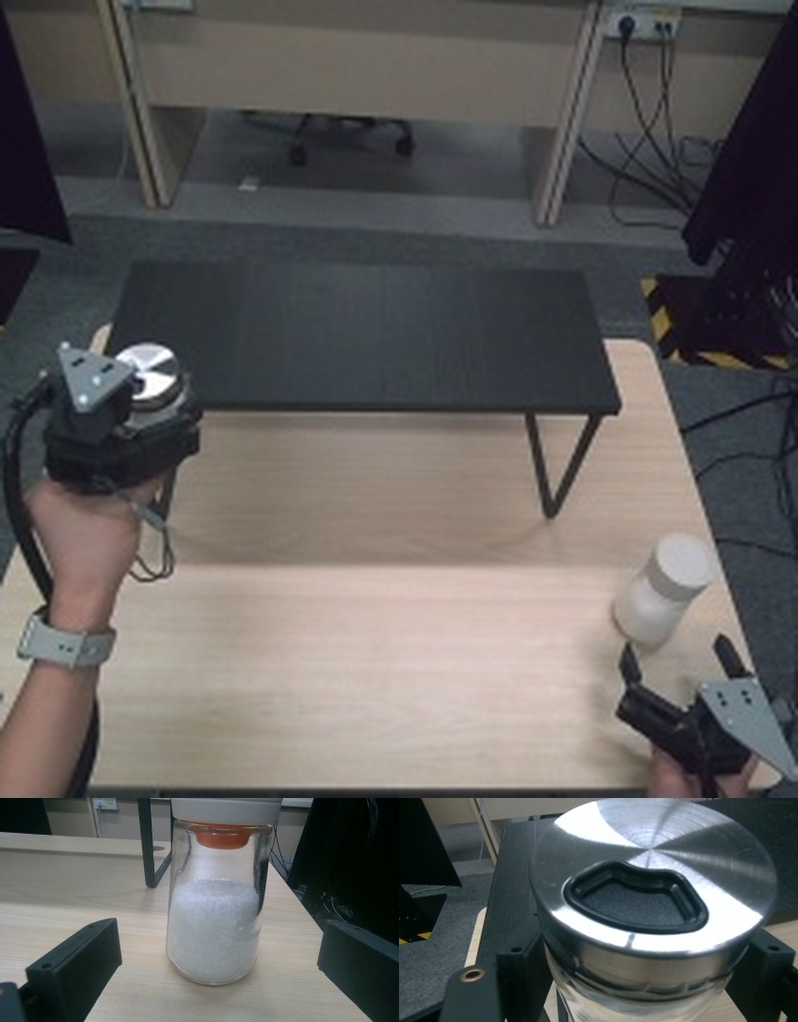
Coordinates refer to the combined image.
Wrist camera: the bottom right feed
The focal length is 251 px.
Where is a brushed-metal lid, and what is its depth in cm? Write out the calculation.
Pixel: (653, 874)
Endpoints: (535, 895), (775, 895)
Size in pixels = 775 - 535 = 240 px
Real size ≈ 5.8 cm
Depth = focal length · real size / size in pixels = 251 · 5.8 / 240 = 6.1 cm
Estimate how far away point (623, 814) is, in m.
0.082
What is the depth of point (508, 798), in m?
1.348
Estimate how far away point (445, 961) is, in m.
1.065
